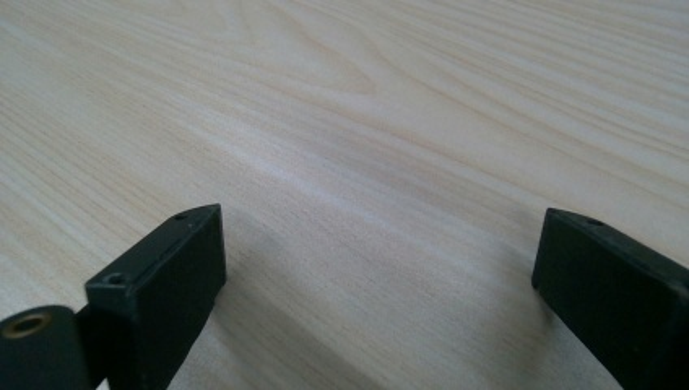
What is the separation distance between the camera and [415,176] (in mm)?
118

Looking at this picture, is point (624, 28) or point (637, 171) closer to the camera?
point (637, 171)

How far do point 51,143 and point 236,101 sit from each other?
0.066m

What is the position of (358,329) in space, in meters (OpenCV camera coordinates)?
(0.004, 0.036, 0.095)

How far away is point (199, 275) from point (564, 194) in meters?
0.112

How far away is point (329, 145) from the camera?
0.405 ft

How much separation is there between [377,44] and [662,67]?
0.375 feet

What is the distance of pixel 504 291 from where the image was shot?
0.328 ft

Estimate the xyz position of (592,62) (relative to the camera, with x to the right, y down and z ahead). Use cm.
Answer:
(10.1, -5.4, 14.2)

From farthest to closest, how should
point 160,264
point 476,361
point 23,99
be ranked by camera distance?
point 23,99 > point 476,361 > point 160,264

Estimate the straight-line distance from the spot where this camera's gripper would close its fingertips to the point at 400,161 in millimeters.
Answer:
22

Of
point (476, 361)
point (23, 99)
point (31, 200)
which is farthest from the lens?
point (23, 99)

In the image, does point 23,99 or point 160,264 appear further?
point 23,99

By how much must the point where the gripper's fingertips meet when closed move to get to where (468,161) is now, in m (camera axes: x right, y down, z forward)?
(0.034, -0.018, 0.008)

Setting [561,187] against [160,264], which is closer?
[160,264]

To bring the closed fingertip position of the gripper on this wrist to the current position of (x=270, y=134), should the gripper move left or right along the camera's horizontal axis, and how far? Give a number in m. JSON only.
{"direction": "left", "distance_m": 0.035}

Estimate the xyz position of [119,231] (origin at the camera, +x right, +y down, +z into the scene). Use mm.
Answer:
(-70, 11, 109)

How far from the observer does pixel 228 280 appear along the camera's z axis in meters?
0.102

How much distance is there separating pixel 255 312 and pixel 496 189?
84mm

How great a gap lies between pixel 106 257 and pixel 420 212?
96mm

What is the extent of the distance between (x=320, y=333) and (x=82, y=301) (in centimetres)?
6.8

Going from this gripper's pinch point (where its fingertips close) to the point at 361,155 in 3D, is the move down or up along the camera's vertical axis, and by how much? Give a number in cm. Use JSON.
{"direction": "up", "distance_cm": 2.0}

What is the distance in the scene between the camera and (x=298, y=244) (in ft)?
0.350

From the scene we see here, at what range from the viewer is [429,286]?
0.101m

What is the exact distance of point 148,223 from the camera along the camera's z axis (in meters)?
0.110

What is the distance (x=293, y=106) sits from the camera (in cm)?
13.2

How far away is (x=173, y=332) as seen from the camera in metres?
0.064
